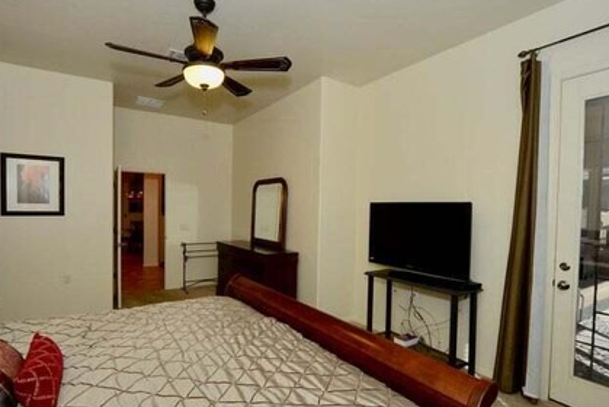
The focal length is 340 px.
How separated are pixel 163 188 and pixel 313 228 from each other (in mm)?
2966

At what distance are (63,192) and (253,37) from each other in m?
2.84

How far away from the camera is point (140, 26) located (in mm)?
2907

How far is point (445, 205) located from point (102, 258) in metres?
3.96

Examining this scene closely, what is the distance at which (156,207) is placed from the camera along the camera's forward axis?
7.57 meters

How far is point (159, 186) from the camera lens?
7.65m

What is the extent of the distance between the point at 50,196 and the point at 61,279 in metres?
0.99

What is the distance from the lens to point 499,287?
293cm

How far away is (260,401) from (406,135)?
316 cm

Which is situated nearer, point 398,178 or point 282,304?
point 282,304

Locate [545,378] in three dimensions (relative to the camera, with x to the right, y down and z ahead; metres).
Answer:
(1.78, 1.32, 2.62)

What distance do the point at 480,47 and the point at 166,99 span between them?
3.87 metres

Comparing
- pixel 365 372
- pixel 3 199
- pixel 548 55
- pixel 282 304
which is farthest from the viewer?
pixel 3 199

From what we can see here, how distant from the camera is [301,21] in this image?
290cm

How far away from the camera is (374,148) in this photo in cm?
415

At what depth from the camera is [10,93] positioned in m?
3.60

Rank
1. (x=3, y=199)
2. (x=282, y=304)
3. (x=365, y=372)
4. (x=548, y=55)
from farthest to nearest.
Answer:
(x=3, y=199)
(x=548, y=55)
(x=282, y=304)
(x=365, y=372)

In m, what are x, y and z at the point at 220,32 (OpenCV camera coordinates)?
(-0.76, -1.50, 3.05)

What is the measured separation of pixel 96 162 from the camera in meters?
4.06

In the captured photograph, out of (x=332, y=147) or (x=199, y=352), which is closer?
(x=199, y=352)

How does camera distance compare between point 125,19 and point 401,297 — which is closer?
point 125,19

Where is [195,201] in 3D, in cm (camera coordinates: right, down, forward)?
(-193, -3, 584)

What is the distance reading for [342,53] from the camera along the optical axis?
136 inches
